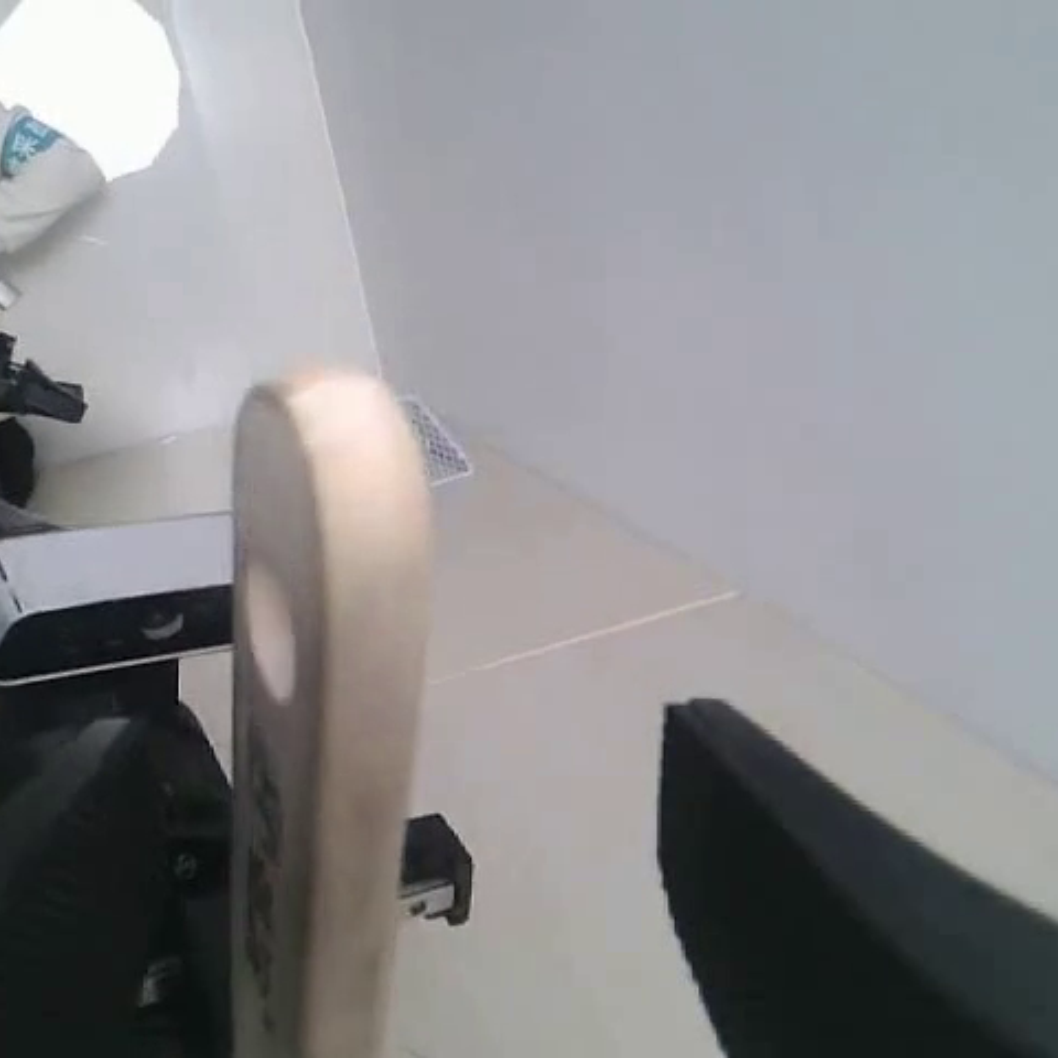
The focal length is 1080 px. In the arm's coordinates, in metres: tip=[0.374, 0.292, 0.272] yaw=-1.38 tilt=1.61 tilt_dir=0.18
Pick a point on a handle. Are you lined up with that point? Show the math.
Handle: at (318, 730)
Going straight down, the gripper lands: below the image
Gap right in the image: about -0.003 m
Gap up in the image: about -0.029 m (measured in the arm's xy plane; from this camera angle, the point appears above the landing spot)
Image right, in the arm's axes = (cos(yaw), sin(yaw)) = (cos(-1.38), sin(-1.38)) = (0.190, -0.982)
Image up, in the arm's axes = (-sin(yaw), cos(yaw)) = (0.982, 0.190)
Move = gap right * image right + gap up * image up = -0.003 * (0.190, -0.982) + (-0.029) * (0.982, 0.190) = (-0.029, -0.003) m
Goal = tip + move = (0.374, 0.292) + (-0.029, -0.003) = (0.345, 0.289) m
Length of the move = sqrt((-0.029)^2 + (-0.003)^2) = 0.029 m
Lined up (within 0.02 m)? 0.029 >= 0.02, so no
